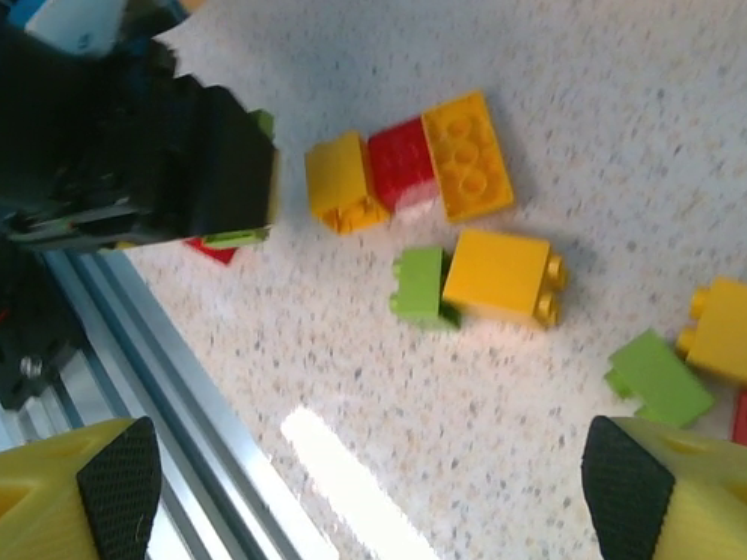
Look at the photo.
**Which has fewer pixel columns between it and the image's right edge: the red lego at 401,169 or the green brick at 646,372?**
The green brick.

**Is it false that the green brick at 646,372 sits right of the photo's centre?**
No.

